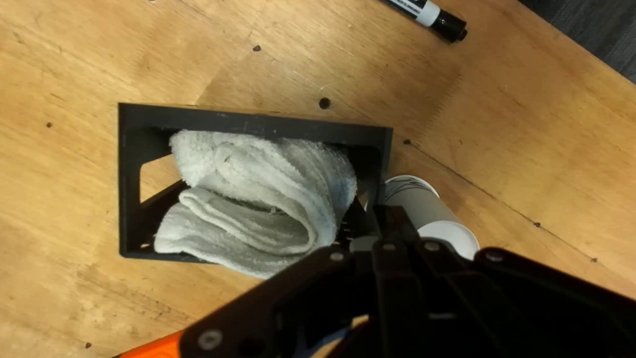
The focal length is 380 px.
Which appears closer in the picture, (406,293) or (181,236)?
(406,293)

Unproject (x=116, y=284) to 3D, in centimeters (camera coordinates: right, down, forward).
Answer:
(-17.8, 9.3, 33.4)

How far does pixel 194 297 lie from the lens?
0.34m

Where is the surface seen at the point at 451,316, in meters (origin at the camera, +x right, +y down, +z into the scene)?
(0.035, 0.036, 0.097)

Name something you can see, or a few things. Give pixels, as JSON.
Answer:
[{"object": "off-wht soft terry towel", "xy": [268, 179]}]

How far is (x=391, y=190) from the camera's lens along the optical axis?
12.16 inches

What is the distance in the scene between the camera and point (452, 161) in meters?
0.33

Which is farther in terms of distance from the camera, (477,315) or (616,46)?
(616,46)

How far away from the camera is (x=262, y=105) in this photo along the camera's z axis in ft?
1.02

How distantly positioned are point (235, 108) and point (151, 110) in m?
0.13

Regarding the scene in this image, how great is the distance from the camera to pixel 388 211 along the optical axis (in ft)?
0.52

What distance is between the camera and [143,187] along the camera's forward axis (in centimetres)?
32.0

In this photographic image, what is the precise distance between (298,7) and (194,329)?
0.893ft

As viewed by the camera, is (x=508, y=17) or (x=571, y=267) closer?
(x=508, y=17)

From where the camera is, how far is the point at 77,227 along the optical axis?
0.32 meters

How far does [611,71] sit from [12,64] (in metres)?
0.49

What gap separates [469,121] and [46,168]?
0.36 meters

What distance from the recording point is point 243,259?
0.18 metres
